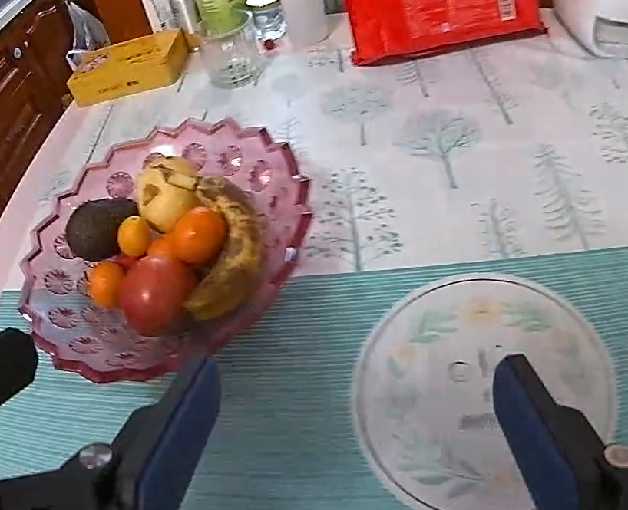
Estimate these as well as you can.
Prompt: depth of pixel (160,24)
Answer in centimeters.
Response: 69.6 cm

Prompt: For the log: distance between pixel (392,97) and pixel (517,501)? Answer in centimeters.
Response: 45.6 cm

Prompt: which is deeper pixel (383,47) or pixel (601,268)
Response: Pixel (383,47)

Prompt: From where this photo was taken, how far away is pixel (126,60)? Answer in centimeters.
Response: 63.4 cm

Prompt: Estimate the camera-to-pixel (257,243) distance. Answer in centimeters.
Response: 37.6 cm

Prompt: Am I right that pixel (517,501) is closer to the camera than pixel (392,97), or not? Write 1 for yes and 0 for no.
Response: 1

